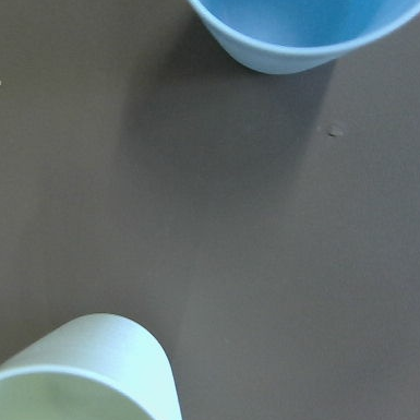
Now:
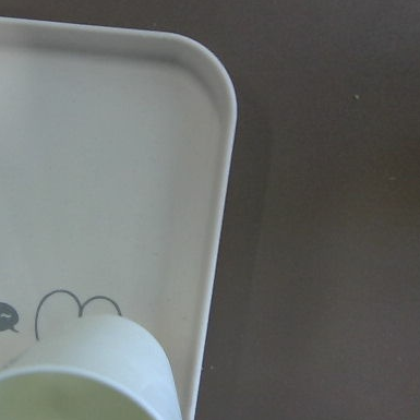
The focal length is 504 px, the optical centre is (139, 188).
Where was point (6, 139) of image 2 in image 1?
out of view
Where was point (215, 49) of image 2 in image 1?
out of view
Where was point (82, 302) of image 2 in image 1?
out of view
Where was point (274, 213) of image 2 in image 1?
out of view
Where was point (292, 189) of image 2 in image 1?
out of view
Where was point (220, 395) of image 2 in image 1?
out of view
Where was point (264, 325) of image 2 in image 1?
out of view
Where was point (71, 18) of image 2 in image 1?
out of view
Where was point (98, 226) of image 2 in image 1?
out of view
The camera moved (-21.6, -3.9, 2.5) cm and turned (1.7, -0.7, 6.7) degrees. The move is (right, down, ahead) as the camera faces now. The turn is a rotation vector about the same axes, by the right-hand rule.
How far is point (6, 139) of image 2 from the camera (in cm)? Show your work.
Same point in image 1: out of view, so can't triangulate
Depth by eye ~ 24.6 cm
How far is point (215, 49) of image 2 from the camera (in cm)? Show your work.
Same point in image 1: out of view, so can't triangulate
Depth by eye ~ 22.7 cm
